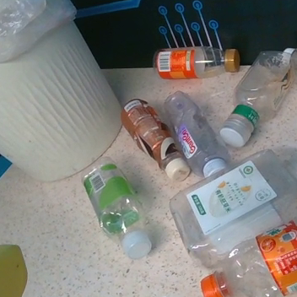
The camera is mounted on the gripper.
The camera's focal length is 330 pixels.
The orange-capped bottle near <282, 258> within 0.49 m of the fingers' ends? Return JSON. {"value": true}
Teleop here — fingers closer to the bin near <20, 110> or the white-labelled bottle near <239, 199>? Return JSON. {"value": "white-labelled bottle"}
How far past the fingertips, in the pointing direction, is the green-labelled bottle near <113, 199>, in m? Roughly is fine. Return JSON. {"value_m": 0.27}
